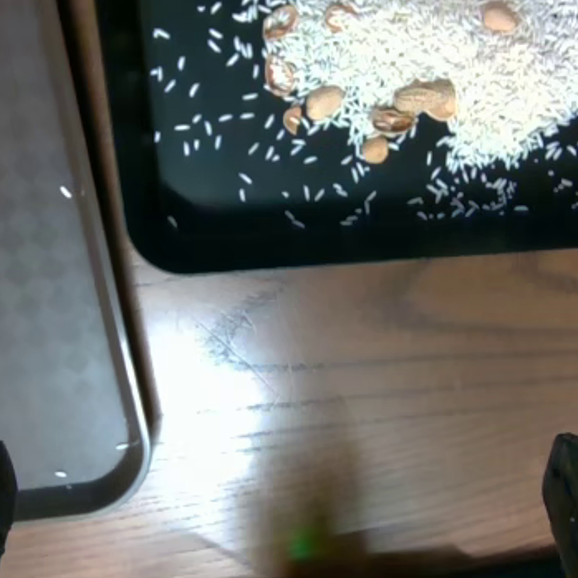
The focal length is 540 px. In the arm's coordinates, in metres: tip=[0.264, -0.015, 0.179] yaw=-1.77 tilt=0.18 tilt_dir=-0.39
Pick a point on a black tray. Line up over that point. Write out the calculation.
Black tray: pixel (227, 234)
Where the gripper would land: (258, 280)
Gap right in the image ≈ -0.016 m
Gap up in the image ≈ 0.016 m
Image right, in the arm's axes = (cos(yaw), sin(yaw)) = (cos(-1.77), sin(-1.77)) = (-0.198, -0.980)
Image up, in the arm's axes = (-sin(yaw), cos(yaw)) = (0.980, -0.198)
Move = gap right * image right + gap up * image up = -0.016 * (-0.198, -0.980) + 0.016 * (0.980, -0.198) = (0.019, 0.013) m
Target = tip + move = (0.264, -0.015) + (0.019, 0.013) = (0.283, -0.002) m
Length of the move = sqrt(0.019^2 + 0.013^2) = 0.023 m
Lined up already (within 0.02 m)? 0.023 >= 0.02, so no
